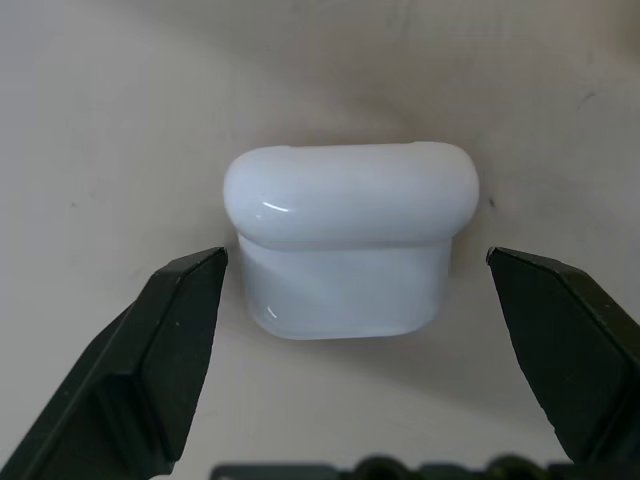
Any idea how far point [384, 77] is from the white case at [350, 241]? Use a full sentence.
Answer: Taking depth into account, point [384, 77] and the white case at [350, 241] are 37 mm apart.
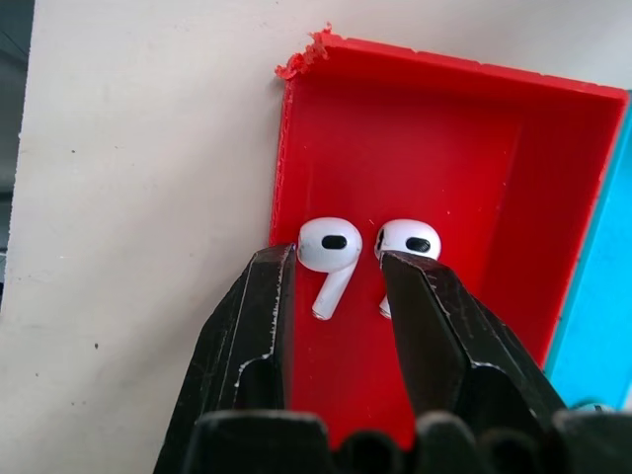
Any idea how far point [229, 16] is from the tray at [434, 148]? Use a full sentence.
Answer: Taking depth into account, point [229, 16] and the tray at [434, 148] are 65 mm apart.
